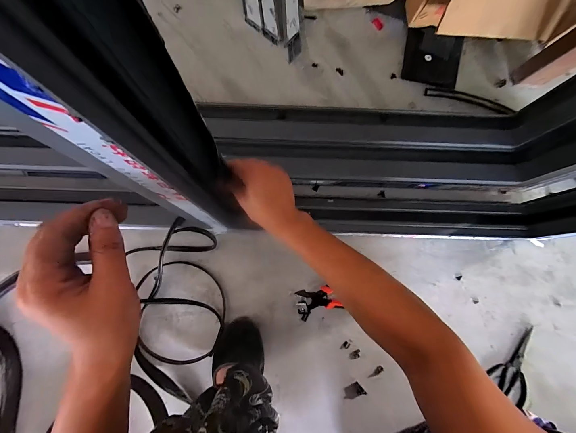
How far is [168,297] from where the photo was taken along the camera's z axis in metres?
0.502

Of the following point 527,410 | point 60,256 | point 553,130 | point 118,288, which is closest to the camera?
point 60,256

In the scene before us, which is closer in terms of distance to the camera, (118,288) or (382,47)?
(118,288)

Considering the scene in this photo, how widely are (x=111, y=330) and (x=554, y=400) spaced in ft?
2.541

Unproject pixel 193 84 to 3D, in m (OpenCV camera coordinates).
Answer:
(-0.196, -0.273, 0.529)

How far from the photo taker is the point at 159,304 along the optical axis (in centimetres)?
50.7

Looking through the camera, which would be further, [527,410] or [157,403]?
[527,410]

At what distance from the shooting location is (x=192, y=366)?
0.517 m

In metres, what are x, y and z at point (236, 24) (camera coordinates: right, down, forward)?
(-0.111, -0.415, 0.553)

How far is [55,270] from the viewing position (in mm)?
173

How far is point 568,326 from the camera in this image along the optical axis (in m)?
0.524

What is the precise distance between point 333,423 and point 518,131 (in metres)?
0.665

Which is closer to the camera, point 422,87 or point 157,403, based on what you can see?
point 157,403

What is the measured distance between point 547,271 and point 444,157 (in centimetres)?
32.4

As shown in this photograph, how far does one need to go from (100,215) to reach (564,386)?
0.836m

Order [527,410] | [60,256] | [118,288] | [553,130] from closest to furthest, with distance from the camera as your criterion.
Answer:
[60,256] < [118,288] < [553,130] < [527,410]

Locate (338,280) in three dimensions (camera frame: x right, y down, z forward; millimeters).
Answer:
(61, 77, 311)

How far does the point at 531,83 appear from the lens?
539 mm

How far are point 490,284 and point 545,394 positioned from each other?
0.764 feet

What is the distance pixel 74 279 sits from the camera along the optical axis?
0.182 m

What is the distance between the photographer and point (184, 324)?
50.9cm

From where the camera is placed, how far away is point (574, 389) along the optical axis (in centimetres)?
51.2

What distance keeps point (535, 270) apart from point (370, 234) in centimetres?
37.8
